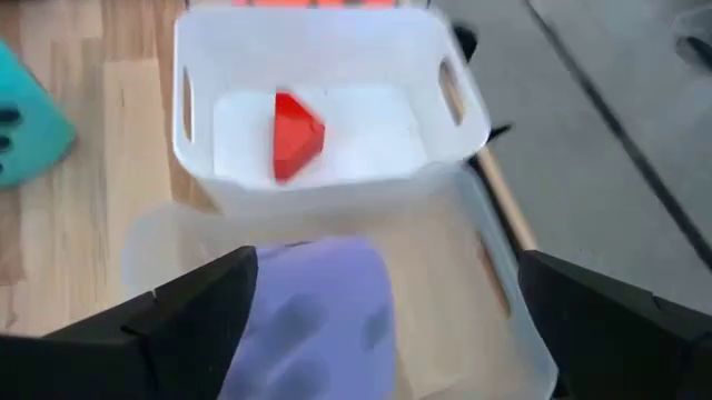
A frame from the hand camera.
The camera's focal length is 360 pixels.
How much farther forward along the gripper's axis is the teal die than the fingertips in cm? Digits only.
14.0
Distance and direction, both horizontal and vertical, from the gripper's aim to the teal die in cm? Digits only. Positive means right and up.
[-22.1, 1.8]
